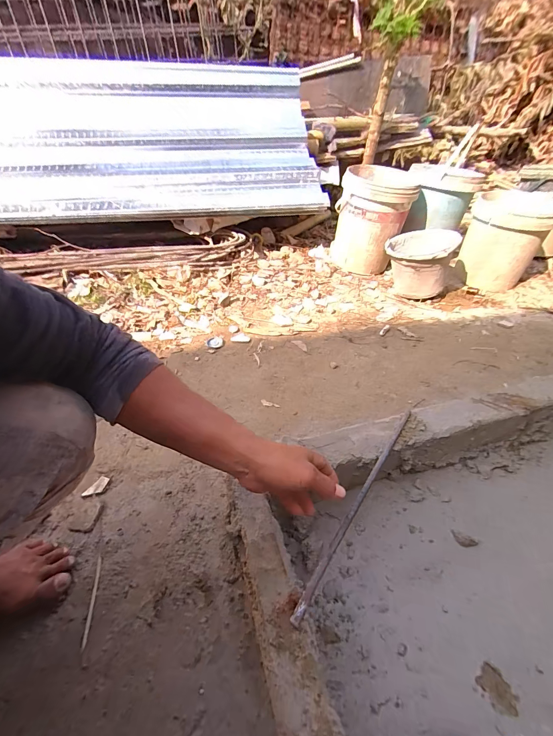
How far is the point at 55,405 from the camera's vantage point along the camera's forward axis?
308 millimetres

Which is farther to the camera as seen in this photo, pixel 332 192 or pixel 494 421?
pixel 332 192

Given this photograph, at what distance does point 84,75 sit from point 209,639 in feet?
7.94

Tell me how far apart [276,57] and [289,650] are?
3.00 meters

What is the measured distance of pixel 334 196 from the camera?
2.09 m

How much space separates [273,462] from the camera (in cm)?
35.5

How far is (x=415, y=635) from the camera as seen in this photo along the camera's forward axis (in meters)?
0.46

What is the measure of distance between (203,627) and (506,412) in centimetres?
67.3

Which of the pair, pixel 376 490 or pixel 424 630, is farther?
pixel 376 490

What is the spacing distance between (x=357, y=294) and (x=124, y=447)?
40.51 inches

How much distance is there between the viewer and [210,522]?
0.57 metres

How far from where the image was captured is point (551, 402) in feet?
2.14

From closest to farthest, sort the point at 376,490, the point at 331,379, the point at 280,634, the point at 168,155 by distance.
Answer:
the point at 280,634, the point at 376,490, the point at 331,379, the point at 168,155

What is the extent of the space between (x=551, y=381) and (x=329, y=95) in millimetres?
2151

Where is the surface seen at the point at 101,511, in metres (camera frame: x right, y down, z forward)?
(-0.337, 0.277, 0.600)

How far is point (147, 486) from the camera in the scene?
63.9 centimetres

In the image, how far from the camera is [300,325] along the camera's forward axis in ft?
3.65

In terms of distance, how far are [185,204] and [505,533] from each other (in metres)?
1.58

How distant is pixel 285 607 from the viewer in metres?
0.36

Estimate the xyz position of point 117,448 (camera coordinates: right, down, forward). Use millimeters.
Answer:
(-362, 184, 710)

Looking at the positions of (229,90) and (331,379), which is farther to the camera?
(229,90)

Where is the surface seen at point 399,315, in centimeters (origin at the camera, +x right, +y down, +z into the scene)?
(46.7, -19.7, 117.6)

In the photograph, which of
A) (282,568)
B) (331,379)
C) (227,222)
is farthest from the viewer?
(227,222)
